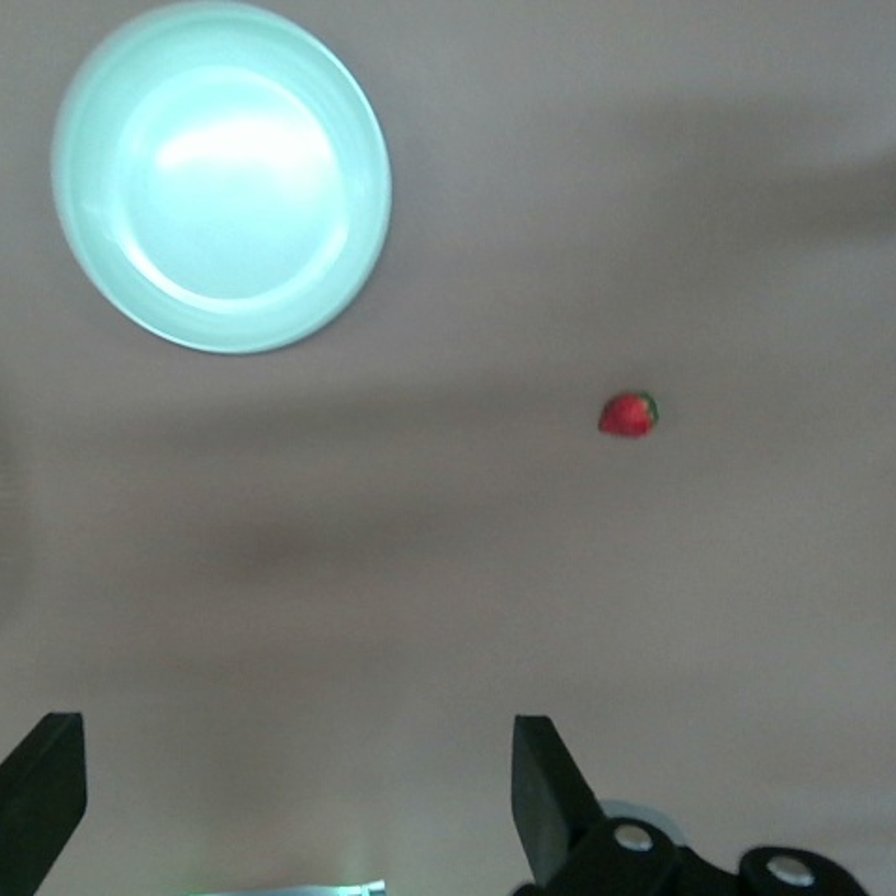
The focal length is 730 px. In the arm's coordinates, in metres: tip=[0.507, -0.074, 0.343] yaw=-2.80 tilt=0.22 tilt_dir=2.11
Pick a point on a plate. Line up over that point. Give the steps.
Plate: pixel (223, 168)
Where the gripper would land: (308, 394)
Offset right in the picture ~ -0.049 m
Offset up in the picture ~ 0.145 m
Picture right, in the arm's axes = (cos(yaw), sin(yaw)) = (cos(-2.80), sin(-2.80)) = (-0.942, -0.335)
Picture up, in the arm's axes = (-sin(yaw), cos(yaw)) = (0.335, -0.942)
Move = offset right * picture right + offset up * picture up = -0.049 * (-0.942, -0.335) + 0.145 * (0.335, -0.942) = (0.095, -0.120) m
New position = tip + move = (0.507, -0.074) + (0.095, -0.120) = (0.602, -0.194) m
Length of the move = sqrt(0.095**2 + (-0.120)**2) = 0.153 m
Lined up before the move (within 0.02 m)? 0.153 >= 0.02, so no
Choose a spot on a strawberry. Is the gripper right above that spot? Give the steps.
Strawberry: pixel (630, 415)
Where the gripper would land: (308, 394)
Offset right in the picture ~ 0.216 m
Offset up in the picture ~ -0.015 m
Picture right, in the arm's axes = (cos(yaw), sin(yaw)) = (cos(-2.80), sin(-2.80)) = (-0.942, -0.335)
Picture up, in the arm's axes = (-sin(yaw), cos(yaw)) = (0.335, -0.942)
Move = offset right * picture right + offset up * picture up = 0.216 * (-0.942, -0.335) + (-0.015) * (0.335, -0.942) = (-0.208, -0.058) m
New position = tip + move = (0.507, -0.074) + (-0.208, -0.058) = (0.299, -0.132) m
Length of the move = sqrt((-0.208)**2 + (-0.058)**2) = 0.216 m
Lined up (within 0.02 m)? 0.216 >= 0.02, so no
